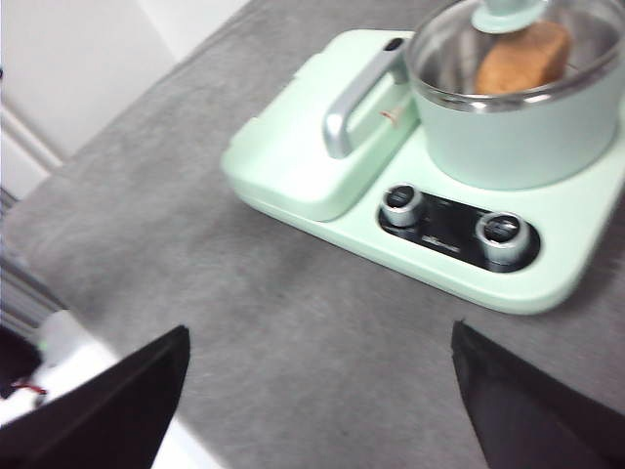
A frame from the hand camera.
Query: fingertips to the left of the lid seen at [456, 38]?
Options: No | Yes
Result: Yes
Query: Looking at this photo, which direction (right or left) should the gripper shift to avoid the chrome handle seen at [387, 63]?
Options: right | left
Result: left
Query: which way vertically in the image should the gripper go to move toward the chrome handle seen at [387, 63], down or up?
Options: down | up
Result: up
